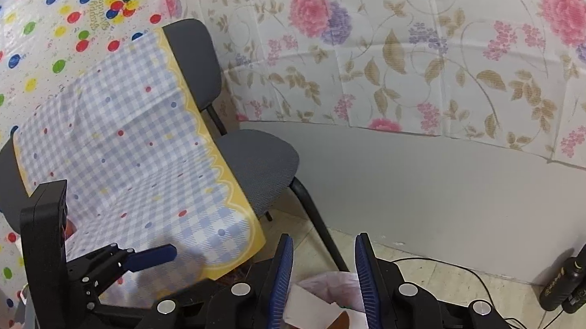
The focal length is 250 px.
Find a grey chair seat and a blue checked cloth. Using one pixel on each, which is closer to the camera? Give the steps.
Grey chair seat: pixel (262, 162), depth ≈ 39.2 cm
Blue checked cloth: pixel (128, 140), depth ≈ 48.4 cm
Depths: 39.2 < 48.4
Closer to the camera: grey chair seat
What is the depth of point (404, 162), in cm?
54.5
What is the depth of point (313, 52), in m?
0.502
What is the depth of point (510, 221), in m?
0.450
